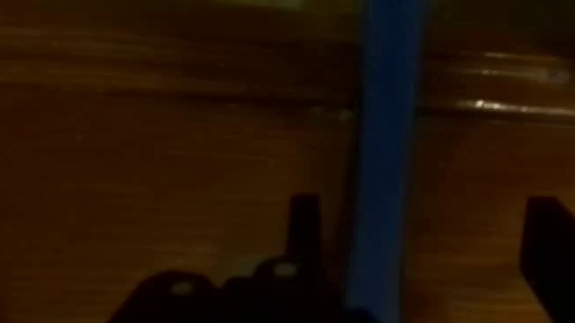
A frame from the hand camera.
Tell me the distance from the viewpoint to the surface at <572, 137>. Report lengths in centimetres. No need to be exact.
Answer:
19
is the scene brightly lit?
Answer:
No, it's quite dark.
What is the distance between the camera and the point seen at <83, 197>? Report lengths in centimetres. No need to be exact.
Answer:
19
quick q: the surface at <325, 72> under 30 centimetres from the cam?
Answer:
Yes.
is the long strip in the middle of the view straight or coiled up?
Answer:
It's straight.
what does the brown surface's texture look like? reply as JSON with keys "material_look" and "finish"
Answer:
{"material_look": "wood", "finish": "glossy"}
